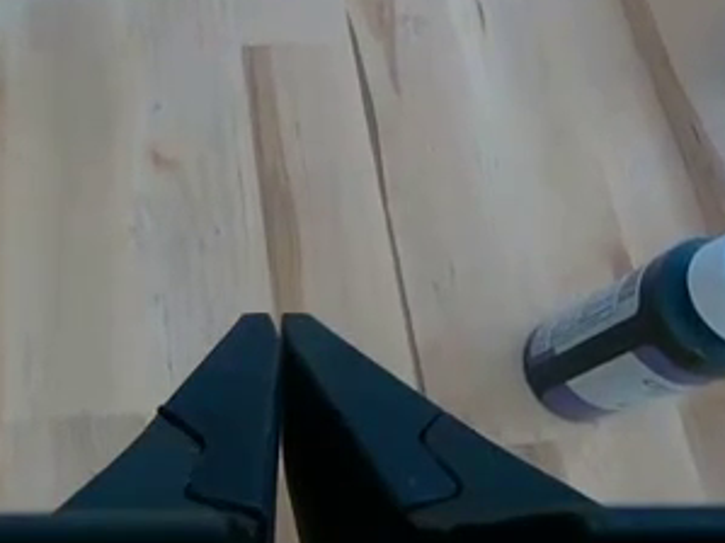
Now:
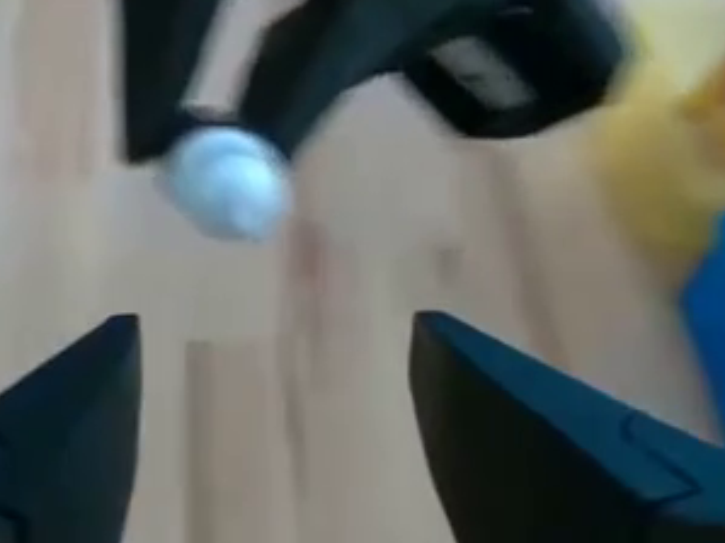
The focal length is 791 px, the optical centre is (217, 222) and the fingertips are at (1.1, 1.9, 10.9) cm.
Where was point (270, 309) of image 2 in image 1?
[335, 11]
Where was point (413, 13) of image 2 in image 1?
out of view
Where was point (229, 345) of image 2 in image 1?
[291, 47]
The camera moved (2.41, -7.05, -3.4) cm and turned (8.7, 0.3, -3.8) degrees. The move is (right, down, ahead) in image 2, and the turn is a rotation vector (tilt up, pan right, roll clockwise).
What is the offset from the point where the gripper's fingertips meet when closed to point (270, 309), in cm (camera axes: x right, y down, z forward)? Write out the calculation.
In image 1: (335, 11)
Lens distortion: small
Corrected for the turn = (335, 11) rotated by (-8.7, -0.3, 3.8) degrees = (337, 143)
Shift in y = 143 - 309 = -166 px
Pixels from centre = 143 - 222 = -79 px
Depth = (focal length · move down - pixels from centre · move ahead) / shift = (791 · (-7.05) - (-79) · (-3.4)) / (-166) = (-5576.55 - 268.6) / (-166) = -5845.15 / (-166) = 35.2 cm
Right of the camera = (x - centre x) · depth / focal length = (270 - 217) · 35.2 / 791 = 2.4 cm
Down from the camera = (y - centre y) · depth / focal length = (309 - 222) · 35.2 / 791 = 3.9 cm
From the fingertips = (right, down, depth) - fingertips = (2.4, 3.9, 35.2) - (1.1, 1.9, 10.9) = (1.3, 2.0, 24.3) cm
Between the fingers? no
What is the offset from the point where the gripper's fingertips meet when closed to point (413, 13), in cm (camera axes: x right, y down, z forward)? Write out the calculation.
In image 1: out of view, so can't triangulate
Depth ≈ 17.6 cm
Right of the camera = (x - centre x) · depth / focal length = (413 - 217) · 17.6 / 791 = 4.4 cm
Down from the camera = (y - centre y) · depth / focal length = (13 - 222) · 17.6 / 791 = -4.7 cm
From the fingertips = (right, down, depth) - fingertips = (4.4, -4.7, 17.6) - (1.1, 1.9, 10.9) = (3.3, -6.6, 6.7) cm
Between the fingers? no
